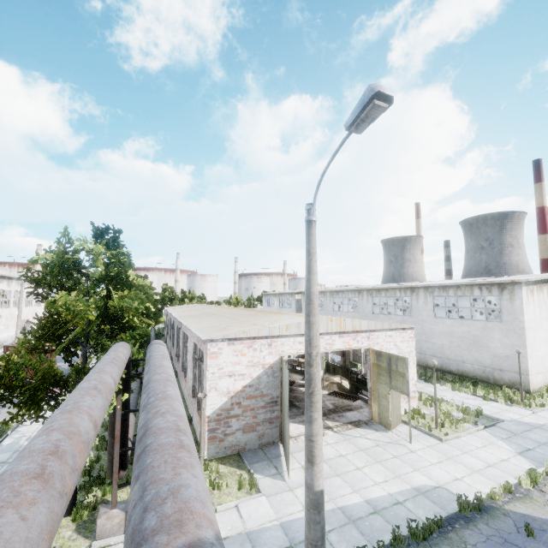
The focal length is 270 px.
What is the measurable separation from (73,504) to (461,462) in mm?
14249

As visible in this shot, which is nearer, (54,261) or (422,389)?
(54,261)

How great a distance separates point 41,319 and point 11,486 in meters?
7.86

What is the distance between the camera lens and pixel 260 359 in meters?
12.8

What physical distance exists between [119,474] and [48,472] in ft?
28.2

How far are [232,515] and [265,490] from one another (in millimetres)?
1483

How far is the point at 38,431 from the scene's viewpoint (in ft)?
9.24

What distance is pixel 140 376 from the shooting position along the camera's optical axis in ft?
28.1

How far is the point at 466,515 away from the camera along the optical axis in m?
8.54

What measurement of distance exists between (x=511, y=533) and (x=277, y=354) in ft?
30.1

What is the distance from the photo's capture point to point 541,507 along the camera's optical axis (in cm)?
885

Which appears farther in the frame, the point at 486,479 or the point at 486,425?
the point at 486,425

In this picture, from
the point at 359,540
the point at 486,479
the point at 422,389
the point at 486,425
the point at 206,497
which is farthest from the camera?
the point at 422,389

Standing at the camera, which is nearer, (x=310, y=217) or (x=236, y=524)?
(x=310, y=217)

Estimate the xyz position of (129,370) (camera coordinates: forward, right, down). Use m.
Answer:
(8.93, -4.70, 3.14)

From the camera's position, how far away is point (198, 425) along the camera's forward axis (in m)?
13.3

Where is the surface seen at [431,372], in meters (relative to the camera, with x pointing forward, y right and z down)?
(24.98, 14.33, 9.02)

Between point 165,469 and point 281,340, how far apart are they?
1135 centimetres

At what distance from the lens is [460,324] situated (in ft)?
78.2

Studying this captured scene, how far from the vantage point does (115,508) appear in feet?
26.3

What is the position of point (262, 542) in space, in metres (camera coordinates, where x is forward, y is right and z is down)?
(7.58, -0.32, 7.43)

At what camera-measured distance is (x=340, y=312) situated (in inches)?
1540

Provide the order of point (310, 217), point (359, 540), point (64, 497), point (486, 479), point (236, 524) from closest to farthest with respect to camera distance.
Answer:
point (64, 497), point (310, 217), point (359, 540), point (236, 524), point (486, 479)
